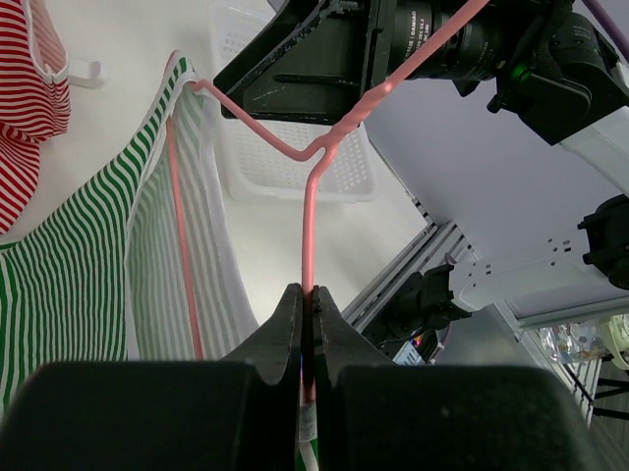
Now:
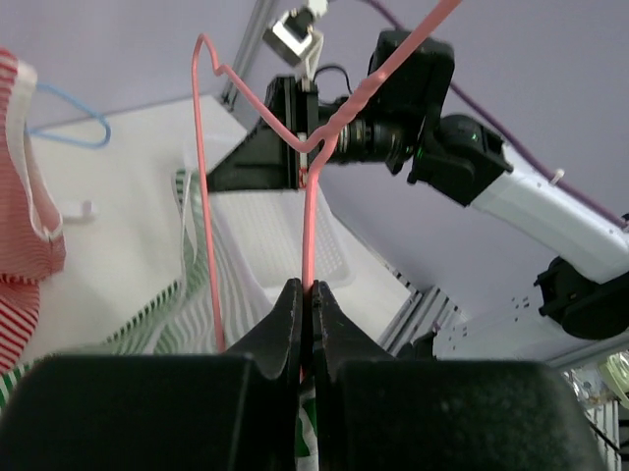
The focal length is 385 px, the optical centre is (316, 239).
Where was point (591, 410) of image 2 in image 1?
[576, 363]
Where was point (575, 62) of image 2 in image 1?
out of view
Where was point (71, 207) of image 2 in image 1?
[79, 67]
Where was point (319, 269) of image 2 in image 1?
[341, 181]
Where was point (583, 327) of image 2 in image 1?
[628, 277]
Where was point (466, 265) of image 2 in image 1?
[491, 204]
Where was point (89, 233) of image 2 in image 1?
[97, 99]
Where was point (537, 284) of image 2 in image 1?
[582, 227]
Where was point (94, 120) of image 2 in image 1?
out of view
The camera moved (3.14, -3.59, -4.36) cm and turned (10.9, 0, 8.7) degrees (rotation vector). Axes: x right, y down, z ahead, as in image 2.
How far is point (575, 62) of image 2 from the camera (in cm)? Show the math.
Match in image 1: out of view, so can't triangulate
Estimated depth: about 60.8 cm
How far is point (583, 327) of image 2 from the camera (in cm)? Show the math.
Match in image 1: (628, 277)
Lens distortion: small
Corrected for the turn = (628, 277) rotated by (-10.9, 0, -8.7) degrees = (644, 303)
Parallax in x = 644 - 583 = 61 px
Pixels from centre = 644 - 316 = 328 px
Depth = (focal length * move right - pixels from centre * move ahead) / parallax = (385 * 3.14 - 328 * (-4.36)) / 61 = (1208.9 - (-1430.08)) / 61 = 2638.98 / 61 = 43.3 cm
